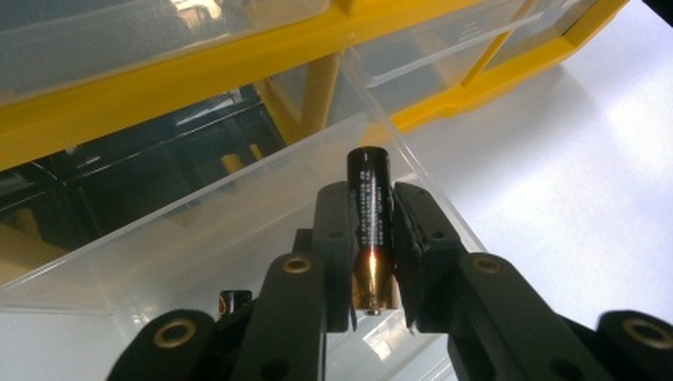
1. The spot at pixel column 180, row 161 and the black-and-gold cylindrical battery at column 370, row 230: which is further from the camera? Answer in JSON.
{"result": "spot at pixel column 180, row 161"}
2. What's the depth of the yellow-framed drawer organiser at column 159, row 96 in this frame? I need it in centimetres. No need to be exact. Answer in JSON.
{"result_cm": 9}
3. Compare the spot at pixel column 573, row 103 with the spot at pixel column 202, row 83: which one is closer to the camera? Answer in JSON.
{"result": "spot at pixel column 202, row 83"}
